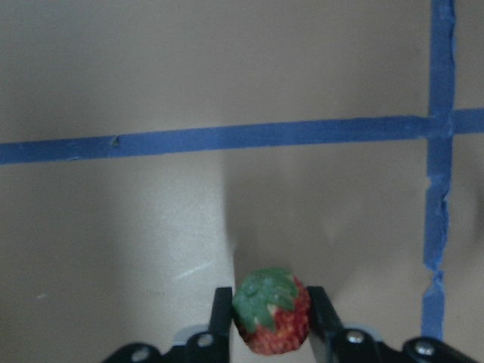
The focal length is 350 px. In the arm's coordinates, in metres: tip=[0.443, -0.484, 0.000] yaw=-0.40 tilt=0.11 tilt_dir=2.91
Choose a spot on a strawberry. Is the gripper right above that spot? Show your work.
Strawberry: pixel (271, 302)
Going straight down, the gripper lands at: (269, 308)
Offset right in the image ≈ 0.002 m
Offset up in the image ≈ 0.017 m
Image right, in the arm's axes = (cos(yaw), sin(yaw)) = (cos(-0.40), sin(-0.40)) = (0.921, -0.389)
Image up, in the arm's axes = (-sin(yaw), cos(yaw)) = (0.389, 0.921)
Move = offset right · image right + offset up · image up = 0.002 · (0.921, -0.389) + 0.017 · (0.389, 0.921) = (0.008, 0.015) m
Target = tip + move = (0.443, -0.484) + (0.008, 0.015) = (0.451, -0.469) m
Distance to move = √(0.008² + 0.015²) = 0.017 m
Lined up (within 0.02 m)? 0.017 < 0.02, so yes
